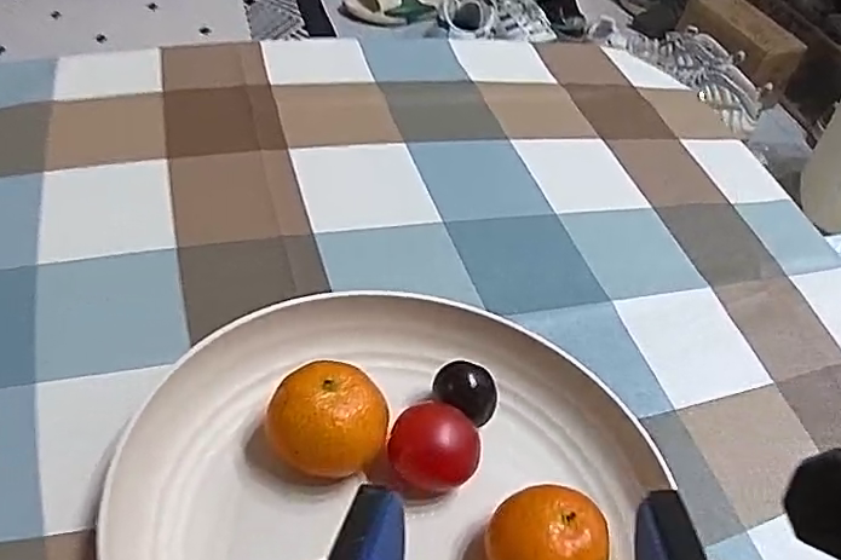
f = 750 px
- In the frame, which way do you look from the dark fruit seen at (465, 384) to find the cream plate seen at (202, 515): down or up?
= down
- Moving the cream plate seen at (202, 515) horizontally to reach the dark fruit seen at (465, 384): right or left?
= right
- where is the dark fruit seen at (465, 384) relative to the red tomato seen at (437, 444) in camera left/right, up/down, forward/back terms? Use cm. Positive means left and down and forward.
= -0.8, -1.9, 2.3
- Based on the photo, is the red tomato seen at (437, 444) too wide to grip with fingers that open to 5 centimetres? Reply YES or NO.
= NO
